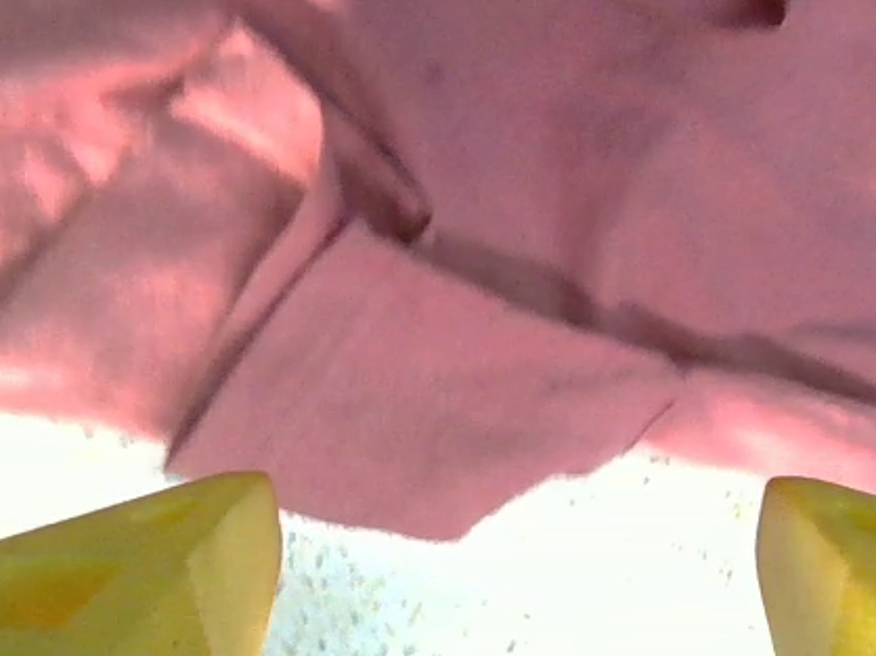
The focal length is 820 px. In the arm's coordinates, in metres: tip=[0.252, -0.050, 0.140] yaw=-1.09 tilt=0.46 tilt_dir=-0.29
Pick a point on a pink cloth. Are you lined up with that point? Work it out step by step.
Pink cloth: pixel (359, 133)
Where the gripper would land: (358, 285)
Gap right in the picture: about 0.001 m
Gap up in the picture: about 0.039 m
Picture right, in the arm's axes = (cos(yaw), sin(yaw)) = (cos(-1.09), sin(-1.09)) = (0.462, -0.887)
Picture up, in the arm's axes = (-sin(yaw), cos(yaw)) = (0.887, 0.462)
Move = gap right * picture right + gap up * picture up = 0.001 * (0.462, -0.887) + 0.039 * (0.887, 0.462) = (0.035, 0.017) m
Target = tip + move = (0.252, -0.050) + (0.035, 0.017) = (0.287, -0.033) m
Length of the move = sqrt(0.035^2 + 0.017^2) = 0.039 m
Lined up (within 0.02 m)? 0.039 >= 0.02, so no
